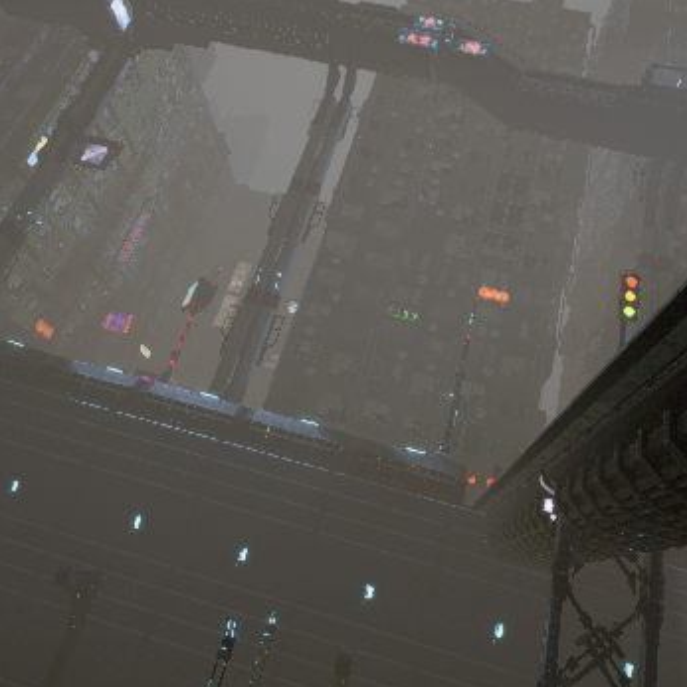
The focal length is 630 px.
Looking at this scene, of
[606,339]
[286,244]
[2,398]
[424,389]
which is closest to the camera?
[2,398]

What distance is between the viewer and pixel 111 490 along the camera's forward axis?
3342 centimetres

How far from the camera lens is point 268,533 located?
106 feet

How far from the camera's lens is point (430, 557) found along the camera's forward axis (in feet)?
103

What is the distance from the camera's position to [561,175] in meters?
51.5

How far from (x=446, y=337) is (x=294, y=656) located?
23890mm

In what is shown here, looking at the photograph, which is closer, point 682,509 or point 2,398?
point 682,509

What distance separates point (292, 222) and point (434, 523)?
72.8 feet

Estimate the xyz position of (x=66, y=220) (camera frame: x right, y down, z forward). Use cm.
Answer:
(-2890, -1317, 6678)

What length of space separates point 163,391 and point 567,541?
2362 centimetres

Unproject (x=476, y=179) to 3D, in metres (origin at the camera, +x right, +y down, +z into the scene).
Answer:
(11.32, -14.03, 51.76)

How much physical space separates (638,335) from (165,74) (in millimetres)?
78083

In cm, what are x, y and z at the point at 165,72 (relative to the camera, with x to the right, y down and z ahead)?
(-2219, -3401, 7620)

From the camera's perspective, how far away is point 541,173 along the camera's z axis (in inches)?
2038

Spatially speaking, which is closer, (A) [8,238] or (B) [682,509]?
(B) [682,509]

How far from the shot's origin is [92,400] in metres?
35.8

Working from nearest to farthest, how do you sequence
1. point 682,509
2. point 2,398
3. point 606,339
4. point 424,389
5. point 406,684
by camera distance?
point 682,509 → point 406,684 → point 2,398 → point 424,389 → point 606,339

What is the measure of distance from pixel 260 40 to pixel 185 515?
1345 inches

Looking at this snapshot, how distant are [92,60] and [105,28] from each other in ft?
41.8

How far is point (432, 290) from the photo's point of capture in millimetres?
48452

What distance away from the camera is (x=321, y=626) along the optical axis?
30.7 m

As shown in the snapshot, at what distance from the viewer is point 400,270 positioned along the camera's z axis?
4755cm
